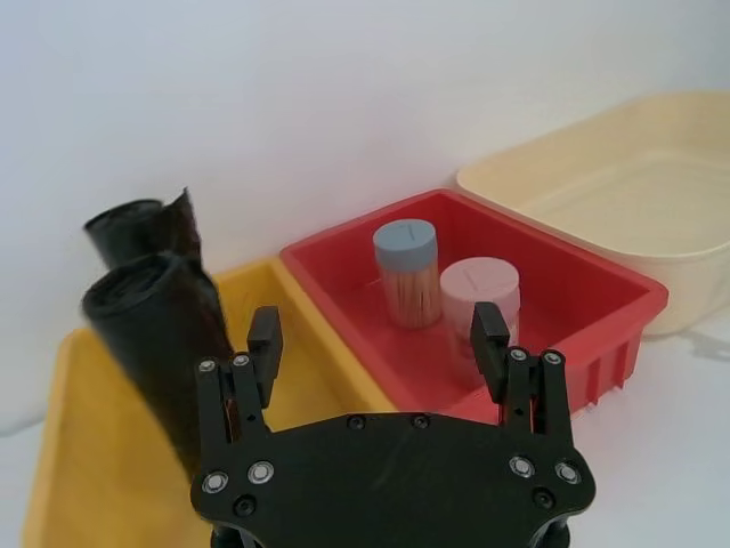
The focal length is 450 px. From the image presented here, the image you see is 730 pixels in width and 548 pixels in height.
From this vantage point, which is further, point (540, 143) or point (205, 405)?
point (540, 143)

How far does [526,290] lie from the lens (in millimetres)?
365

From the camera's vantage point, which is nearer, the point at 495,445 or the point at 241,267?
the point at 495,445

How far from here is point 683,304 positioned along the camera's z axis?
0.304 m

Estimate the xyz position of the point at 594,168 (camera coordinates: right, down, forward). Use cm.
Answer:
(29.3, -13.6, 56.6)

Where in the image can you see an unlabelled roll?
(160, 343)

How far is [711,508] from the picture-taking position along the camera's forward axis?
0.758 ft

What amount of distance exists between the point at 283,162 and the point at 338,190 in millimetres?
60

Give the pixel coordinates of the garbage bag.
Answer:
[143, 226]

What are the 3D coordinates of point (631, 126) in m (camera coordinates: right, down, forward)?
(0.339, -0.189, 0.564)

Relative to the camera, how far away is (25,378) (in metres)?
0.362

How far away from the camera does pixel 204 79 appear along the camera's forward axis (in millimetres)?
337

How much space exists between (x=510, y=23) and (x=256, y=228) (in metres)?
0.324

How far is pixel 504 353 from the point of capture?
156mm

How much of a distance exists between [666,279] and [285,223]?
300 mm

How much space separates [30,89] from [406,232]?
277 millimetres

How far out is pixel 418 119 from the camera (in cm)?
43.7

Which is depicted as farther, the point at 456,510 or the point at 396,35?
the point at 396,35

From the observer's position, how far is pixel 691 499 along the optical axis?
0.771 feet
